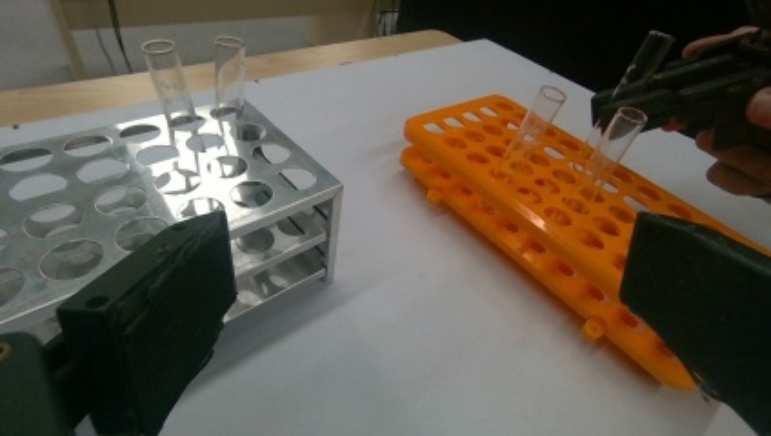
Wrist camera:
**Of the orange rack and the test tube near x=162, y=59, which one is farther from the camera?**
I'd go with the orange rack.

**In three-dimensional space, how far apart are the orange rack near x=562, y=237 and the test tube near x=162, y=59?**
Straight line: 22.9 centimetres.

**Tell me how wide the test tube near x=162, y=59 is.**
Just about 1.4 centimetres.

